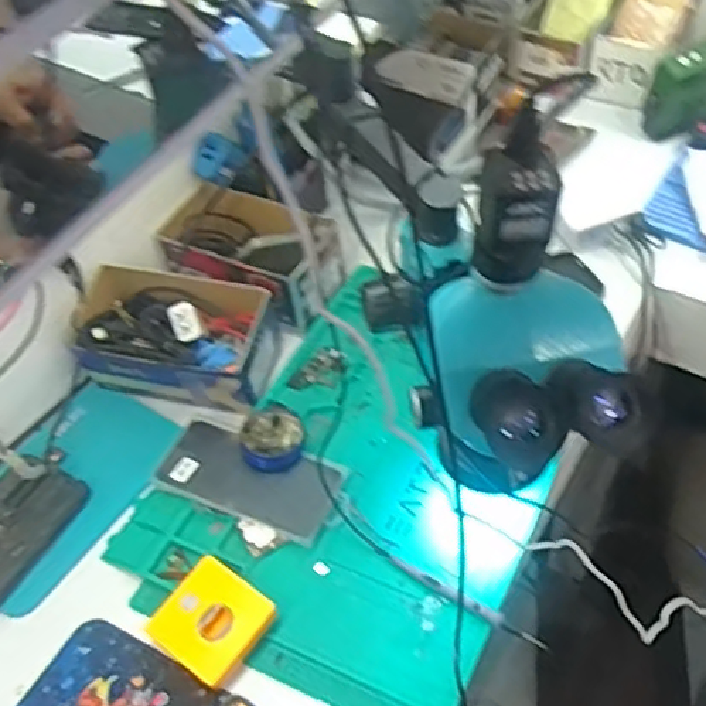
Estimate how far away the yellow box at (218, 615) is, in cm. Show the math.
Endpoints: (243, 579), (177, 663)
True size ≈ 9.0 cm
Apparent size = √((243 − 177)² + (663 − 579)²) = 107 px
Focal length ≈ 830 px
Distance = focal length × true size / apparent size = 830 × 9.0 / 107 = 69.8 cm
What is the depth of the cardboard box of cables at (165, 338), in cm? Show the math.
Endpoints: (74, 318), (279, 354)
True size ≈ 21.1 cm
Apparent size = √((279 − 74)² + (354 − 318)²) = 208 px
Distance = focal length × true size / apparent size = 830 × 21.1 / 208 = 84.2 cm
